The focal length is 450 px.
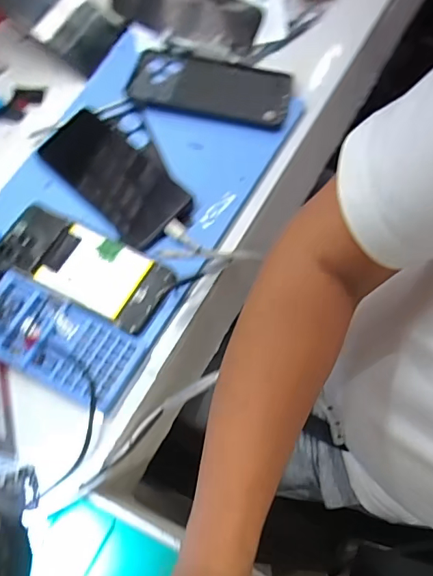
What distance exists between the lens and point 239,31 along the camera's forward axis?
0.59m

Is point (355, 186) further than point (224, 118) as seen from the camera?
No

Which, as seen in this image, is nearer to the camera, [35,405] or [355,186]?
[355,186]

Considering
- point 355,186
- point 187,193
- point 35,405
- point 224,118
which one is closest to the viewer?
point 355,186

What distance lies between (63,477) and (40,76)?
17.38 inches

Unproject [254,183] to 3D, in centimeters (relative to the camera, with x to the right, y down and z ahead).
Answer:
(4.1, -9.4, 48.5)

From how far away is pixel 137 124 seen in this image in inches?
21.17

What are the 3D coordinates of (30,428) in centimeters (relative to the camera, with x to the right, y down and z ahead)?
(-15.9, 12.4, 38.4)

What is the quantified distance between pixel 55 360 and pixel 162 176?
0.21 meters

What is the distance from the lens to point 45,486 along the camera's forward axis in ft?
1.19

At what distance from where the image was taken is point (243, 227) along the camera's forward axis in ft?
1.53

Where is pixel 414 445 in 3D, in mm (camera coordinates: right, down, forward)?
(155, 124, 322)

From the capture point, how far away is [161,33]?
1.897 ft

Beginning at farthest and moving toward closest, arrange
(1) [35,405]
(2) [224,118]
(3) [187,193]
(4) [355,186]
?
(2) [224,118] → (3) [187,193] → (1) [35,405] → (4) [355,186]

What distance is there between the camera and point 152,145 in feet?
1.73

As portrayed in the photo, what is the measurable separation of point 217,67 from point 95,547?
50.0cm

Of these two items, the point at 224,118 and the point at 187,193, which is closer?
the point at 187,193

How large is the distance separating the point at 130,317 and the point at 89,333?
0.04m

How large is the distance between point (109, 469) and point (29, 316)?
15.7cm

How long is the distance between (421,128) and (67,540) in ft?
1.24

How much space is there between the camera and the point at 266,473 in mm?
299

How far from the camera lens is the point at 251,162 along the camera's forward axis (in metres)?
0.49

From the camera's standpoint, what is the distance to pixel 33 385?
0.40 metres
